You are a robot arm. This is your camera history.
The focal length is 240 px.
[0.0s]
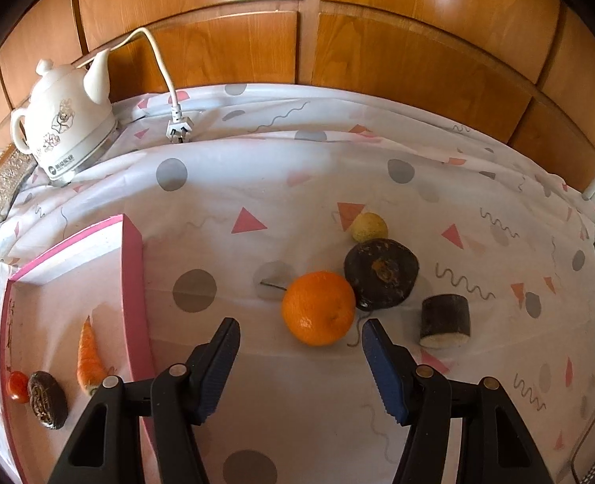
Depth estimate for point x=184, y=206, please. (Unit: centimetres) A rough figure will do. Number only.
19

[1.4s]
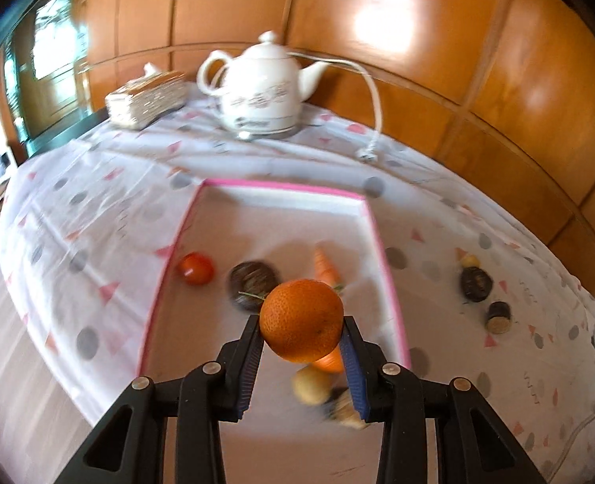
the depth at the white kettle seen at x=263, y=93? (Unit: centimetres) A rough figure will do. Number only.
33

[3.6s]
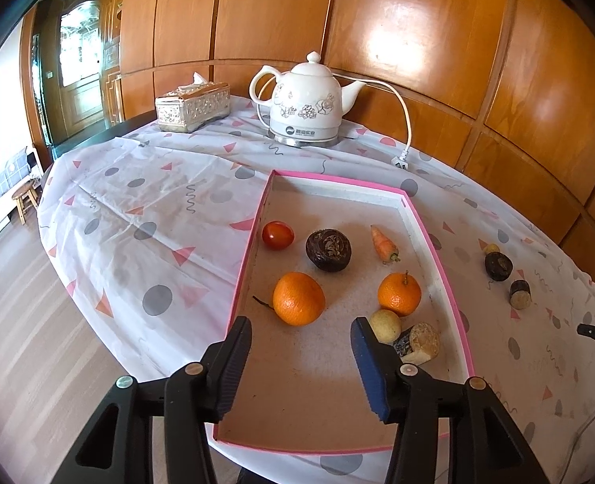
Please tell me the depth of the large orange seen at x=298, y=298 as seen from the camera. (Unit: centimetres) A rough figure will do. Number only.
17

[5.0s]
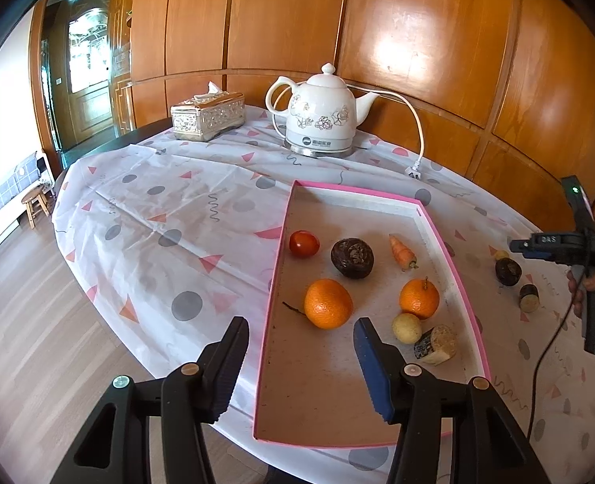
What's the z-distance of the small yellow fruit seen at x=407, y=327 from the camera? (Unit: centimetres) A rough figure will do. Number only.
18

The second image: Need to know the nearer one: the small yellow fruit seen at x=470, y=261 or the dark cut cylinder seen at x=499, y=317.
dark cut cylinder

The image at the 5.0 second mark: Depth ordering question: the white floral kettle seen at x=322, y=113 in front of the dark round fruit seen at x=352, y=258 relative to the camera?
no

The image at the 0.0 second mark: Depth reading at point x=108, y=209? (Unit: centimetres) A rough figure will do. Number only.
18

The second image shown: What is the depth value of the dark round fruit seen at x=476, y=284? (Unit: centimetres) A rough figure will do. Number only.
24

